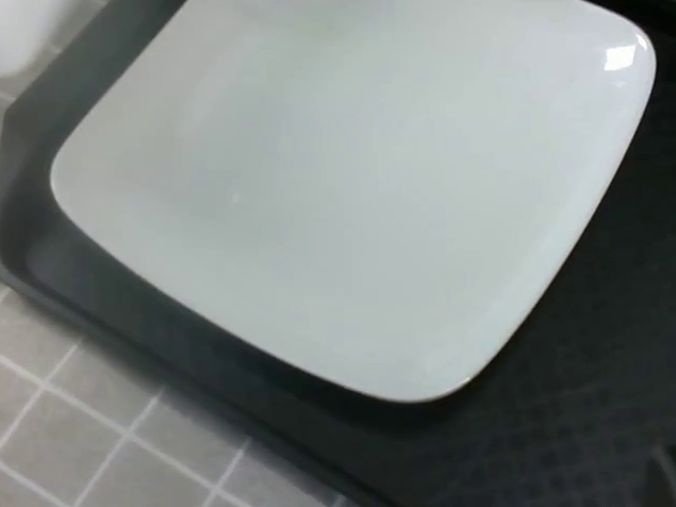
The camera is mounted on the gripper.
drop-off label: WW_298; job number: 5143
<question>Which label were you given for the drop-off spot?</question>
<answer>WW_298</answer>
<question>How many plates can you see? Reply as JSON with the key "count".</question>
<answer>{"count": 1}</answer>
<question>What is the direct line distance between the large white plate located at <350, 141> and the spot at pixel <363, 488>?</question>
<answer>around 176 millimetres</answer>
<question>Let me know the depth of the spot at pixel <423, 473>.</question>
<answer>around 406 millimetres</answer>
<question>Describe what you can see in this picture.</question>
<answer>A glossy white plate with rounded corners sits on a dark tray, with a grey tiled surface showing at the lower left.</answer>
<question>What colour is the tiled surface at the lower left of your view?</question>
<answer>Grey with lighter lines</answer>
